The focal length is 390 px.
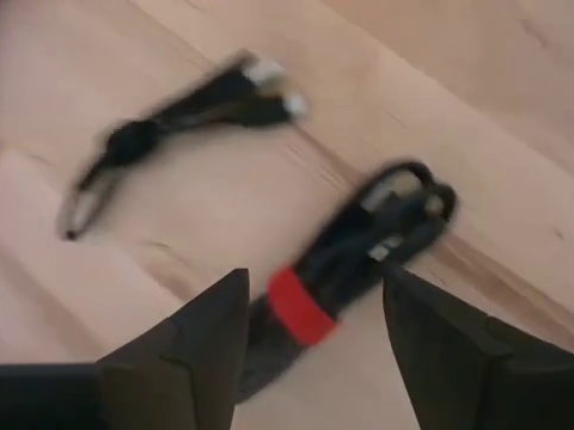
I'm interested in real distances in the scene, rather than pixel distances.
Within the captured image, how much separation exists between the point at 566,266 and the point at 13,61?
0.256m

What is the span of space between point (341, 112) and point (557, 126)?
0.079m

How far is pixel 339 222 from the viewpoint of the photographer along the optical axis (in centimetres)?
14.2

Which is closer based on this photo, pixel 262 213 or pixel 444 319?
pixel 444 319

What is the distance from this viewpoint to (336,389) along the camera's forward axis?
6.21 inches

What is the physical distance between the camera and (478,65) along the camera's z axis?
148mm

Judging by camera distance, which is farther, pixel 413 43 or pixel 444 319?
pixel 413 43

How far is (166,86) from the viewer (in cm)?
17.0

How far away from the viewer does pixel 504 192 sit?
0.480ft

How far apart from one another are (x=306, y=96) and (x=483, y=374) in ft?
0.409

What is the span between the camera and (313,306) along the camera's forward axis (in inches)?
5.25

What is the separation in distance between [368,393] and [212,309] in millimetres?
107

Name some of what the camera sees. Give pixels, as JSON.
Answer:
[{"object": "red band", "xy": [304, 298]}, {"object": "small black cable", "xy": [162, 126]}]

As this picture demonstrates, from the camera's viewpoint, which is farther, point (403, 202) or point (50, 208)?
point (50, 208)

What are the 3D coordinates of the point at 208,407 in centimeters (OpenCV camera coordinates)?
(-1.3, 3.2, 6.4)

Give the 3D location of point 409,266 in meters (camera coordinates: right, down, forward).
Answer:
(0.048, 0.021, 0.153)

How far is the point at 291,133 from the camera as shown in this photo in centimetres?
16.1

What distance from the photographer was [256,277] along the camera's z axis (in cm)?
16.4
